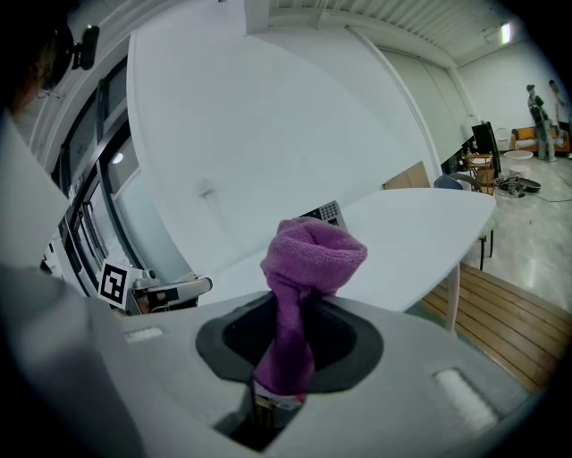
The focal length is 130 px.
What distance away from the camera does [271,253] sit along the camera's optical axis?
0.343 feet

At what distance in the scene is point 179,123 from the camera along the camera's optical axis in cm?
62.5

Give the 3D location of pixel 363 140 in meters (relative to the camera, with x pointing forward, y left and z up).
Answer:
(0.791, -0.535, 0.606)

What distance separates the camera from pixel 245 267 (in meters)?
0.63

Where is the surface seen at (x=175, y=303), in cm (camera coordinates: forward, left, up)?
(16.2, 18.0, -12.4)

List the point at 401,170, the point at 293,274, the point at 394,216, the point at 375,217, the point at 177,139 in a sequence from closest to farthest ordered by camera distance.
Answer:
the point at 293,274 → the point at 394,216 → the point at 375,217 → the point at 177,139 → the point at 401,170

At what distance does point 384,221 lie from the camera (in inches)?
14.43

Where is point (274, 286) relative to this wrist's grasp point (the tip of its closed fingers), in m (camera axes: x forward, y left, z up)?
(-0.007, 0.003, 0.006)

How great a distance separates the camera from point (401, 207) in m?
0.38

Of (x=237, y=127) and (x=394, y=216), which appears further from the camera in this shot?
(x=237, y=127)

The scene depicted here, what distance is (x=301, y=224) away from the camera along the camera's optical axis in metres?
0.11

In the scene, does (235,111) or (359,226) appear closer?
(359,226)

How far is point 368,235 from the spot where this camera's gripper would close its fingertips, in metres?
0.34

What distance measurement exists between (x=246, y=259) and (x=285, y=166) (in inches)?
23.48

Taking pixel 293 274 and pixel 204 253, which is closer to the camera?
pixel 293 274

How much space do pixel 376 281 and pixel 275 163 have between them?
0.76 meters

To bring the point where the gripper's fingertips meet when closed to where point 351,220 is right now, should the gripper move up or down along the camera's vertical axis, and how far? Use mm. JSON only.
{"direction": "up", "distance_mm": 76}

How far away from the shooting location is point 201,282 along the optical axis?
0.655ft

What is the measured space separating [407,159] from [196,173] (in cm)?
160.3

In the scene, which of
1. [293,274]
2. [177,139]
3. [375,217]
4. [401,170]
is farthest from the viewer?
[401,170]

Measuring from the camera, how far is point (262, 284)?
16.16 inches

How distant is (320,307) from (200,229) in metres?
0.89

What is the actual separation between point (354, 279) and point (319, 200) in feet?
2.11

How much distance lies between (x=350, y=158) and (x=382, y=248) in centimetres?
75.8

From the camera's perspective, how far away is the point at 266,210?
2.608 feet

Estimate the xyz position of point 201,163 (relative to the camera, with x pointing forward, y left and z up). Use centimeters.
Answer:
(70.3, 52.9, 38.7)

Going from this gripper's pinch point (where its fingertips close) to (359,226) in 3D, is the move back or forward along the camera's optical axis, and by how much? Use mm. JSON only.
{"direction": "forward", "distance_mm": 321}
